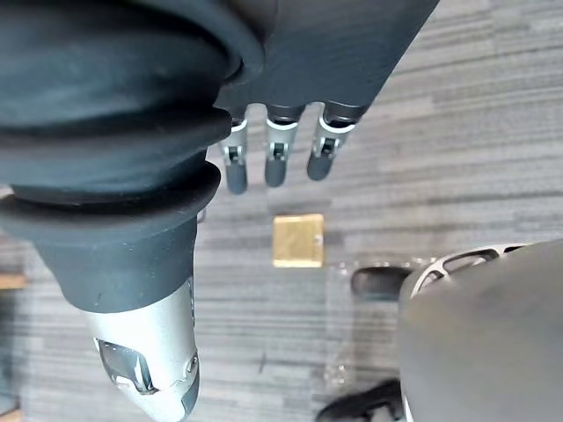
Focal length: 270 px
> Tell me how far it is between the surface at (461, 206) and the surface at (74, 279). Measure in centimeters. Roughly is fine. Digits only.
63
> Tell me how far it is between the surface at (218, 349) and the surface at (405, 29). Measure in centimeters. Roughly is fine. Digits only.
66
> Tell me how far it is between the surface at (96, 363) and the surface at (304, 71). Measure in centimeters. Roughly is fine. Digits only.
86
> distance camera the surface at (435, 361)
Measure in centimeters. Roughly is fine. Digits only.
8
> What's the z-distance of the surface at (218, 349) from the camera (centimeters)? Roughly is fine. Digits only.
60
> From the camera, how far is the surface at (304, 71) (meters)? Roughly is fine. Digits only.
0.07
